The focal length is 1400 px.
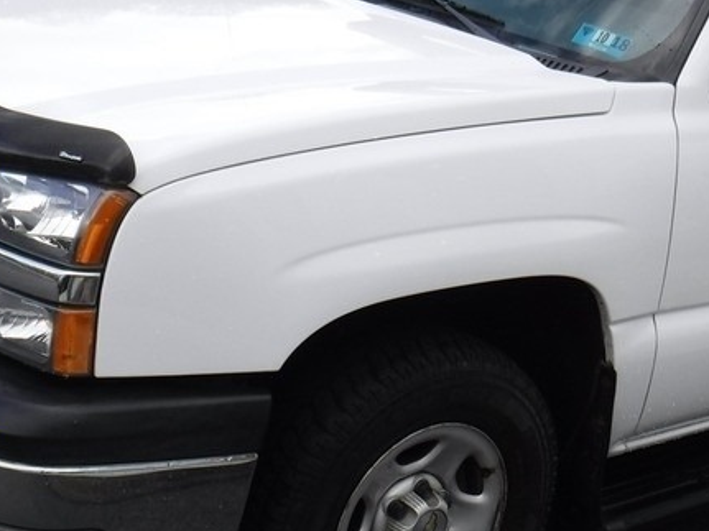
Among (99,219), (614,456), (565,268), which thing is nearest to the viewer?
(99,219)

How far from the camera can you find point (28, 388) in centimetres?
264

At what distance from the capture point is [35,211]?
2629 millimetres

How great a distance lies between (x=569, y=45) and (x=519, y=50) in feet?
0.46

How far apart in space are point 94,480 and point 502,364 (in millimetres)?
964

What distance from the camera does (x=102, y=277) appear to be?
2.57 meters

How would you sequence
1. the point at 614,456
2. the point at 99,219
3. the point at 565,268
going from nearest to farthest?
the point at 99,219, the point at 565,268, the point at 614,456

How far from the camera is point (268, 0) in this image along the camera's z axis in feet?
12.0

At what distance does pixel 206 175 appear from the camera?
2.62 meters

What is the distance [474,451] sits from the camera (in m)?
3.19

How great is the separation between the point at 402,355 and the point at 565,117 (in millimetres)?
649

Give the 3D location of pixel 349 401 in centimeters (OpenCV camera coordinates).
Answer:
(-1, 28, 289)

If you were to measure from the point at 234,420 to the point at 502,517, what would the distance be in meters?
0.89

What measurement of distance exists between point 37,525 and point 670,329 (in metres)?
1.59

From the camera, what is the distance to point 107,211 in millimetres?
2565

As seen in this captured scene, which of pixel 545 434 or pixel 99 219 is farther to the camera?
pixel 545 434

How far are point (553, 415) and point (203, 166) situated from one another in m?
1.30

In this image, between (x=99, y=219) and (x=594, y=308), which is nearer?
(x=99, y=219)

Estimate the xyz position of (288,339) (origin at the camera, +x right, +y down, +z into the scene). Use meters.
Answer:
(-0.12, 0.14, 2.73)

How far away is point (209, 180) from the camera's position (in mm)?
2620

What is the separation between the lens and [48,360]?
103 inches

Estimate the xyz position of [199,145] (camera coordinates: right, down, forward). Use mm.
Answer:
(-285, -224, 2632)
